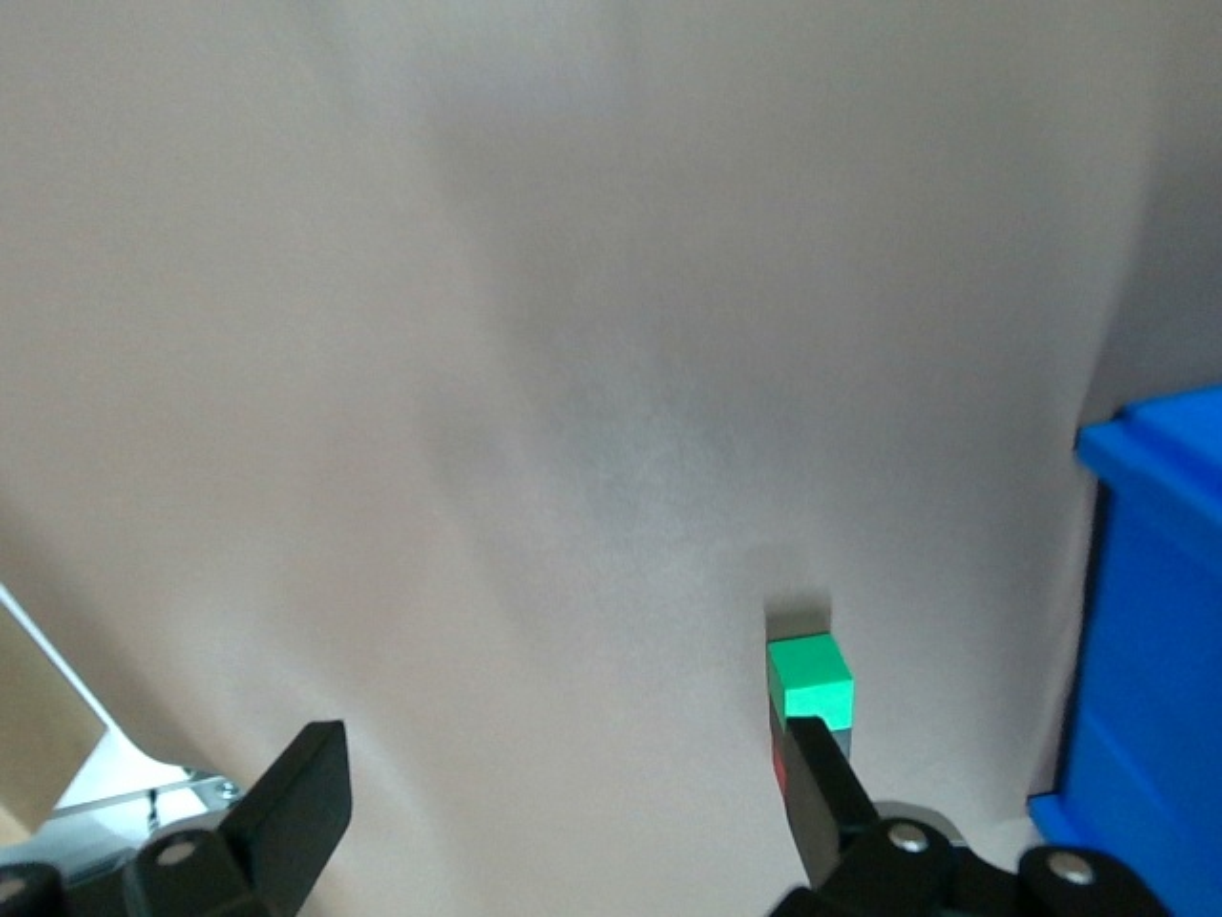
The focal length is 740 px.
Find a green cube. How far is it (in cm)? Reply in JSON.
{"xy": [808, 669], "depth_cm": 37.1}
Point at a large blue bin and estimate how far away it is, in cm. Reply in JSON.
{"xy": [1138, 788], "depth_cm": 38.0}
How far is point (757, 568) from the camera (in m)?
0.375
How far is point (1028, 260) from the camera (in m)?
0.309
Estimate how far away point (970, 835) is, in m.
0.499
